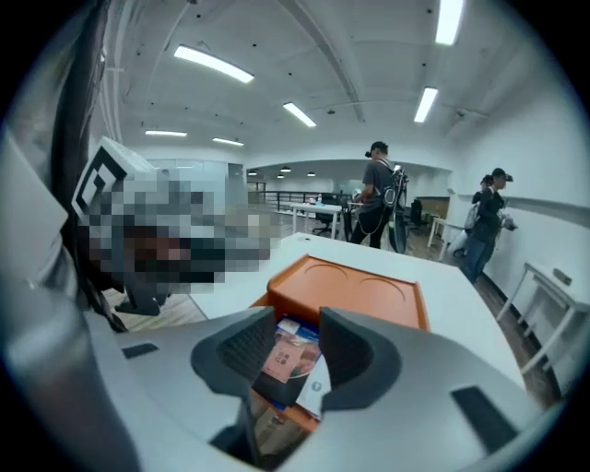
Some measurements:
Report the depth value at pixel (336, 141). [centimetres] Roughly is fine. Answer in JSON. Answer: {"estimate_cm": 371}
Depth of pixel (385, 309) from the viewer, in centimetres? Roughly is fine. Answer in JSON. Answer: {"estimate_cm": 17}
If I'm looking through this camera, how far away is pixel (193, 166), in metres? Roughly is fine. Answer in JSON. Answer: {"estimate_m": 4.03}
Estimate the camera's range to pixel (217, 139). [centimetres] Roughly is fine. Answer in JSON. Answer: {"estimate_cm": 373}
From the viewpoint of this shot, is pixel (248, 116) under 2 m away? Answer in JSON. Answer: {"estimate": false}
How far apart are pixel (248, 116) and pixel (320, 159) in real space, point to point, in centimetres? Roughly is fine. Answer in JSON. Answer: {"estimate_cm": 276}
